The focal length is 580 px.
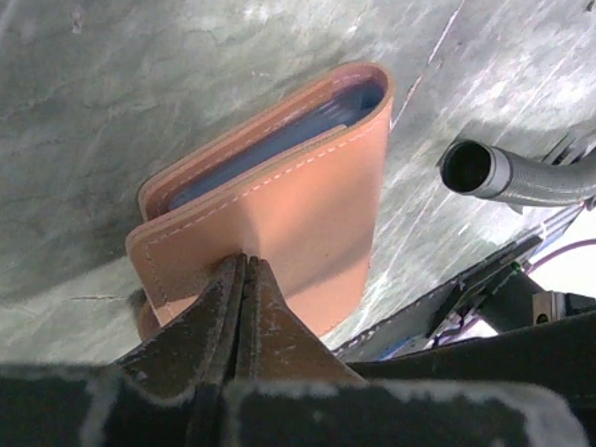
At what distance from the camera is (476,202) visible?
1.179 feet

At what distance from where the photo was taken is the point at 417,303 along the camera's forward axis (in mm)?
436

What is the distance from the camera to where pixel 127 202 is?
129 mm

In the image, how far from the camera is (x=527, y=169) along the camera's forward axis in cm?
28.7

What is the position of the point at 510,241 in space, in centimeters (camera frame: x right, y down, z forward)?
(19.9, 1.6, 55.2)

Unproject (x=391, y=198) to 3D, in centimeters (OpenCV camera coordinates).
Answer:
(4.0, -1.1, 24.9)

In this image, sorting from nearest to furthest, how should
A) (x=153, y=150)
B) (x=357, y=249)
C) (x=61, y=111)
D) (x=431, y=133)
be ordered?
1. (x=61, y=111)
2. (x=153, y=150)
3. (x=357, y=249)
4. (x=431, y=133)

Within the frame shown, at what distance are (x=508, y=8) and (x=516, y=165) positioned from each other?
8.9cm

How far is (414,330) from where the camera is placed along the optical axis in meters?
0.49

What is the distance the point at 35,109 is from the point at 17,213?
24mm

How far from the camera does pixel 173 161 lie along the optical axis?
130 mm

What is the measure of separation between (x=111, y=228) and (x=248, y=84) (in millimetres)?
46

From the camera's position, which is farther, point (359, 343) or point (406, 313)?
point (406, 313)

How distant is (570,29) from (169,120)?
0.712 feet

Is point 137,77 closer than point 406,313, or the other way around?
point 137,77

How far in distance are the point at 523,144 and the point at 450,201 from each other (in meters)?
0.07

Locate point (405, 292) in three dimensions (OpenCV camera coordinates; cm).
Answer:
(7.0, 4.5, 38.4)

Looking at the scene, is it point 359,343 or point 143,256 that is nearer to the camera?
point 143,256

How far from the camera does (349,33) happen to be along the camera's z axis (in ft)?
0.47

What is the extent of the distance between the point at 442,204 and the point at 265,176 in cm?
19.3

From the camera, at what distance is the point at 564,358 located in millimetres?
124

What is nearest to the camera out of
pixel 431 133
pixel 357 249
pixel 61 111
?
pixel 61 111

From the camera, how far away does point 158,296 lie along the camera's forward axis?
0.14 m
